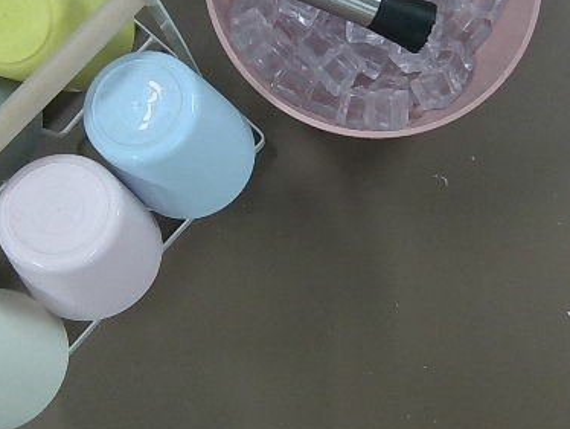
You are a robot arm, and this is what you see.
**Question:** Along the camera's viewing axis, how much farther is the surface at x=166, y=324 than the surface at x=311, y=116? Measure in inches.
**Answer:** 3.0

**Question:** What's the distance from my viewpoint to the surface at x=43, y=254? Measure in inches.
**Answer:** 12.8

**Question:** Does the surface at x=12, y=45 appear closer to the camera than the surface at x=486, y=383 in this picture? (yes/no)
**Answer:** Yes.

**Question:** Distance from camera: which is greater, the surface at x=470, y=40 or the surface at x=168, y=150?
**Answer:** surface at x=470, y=40

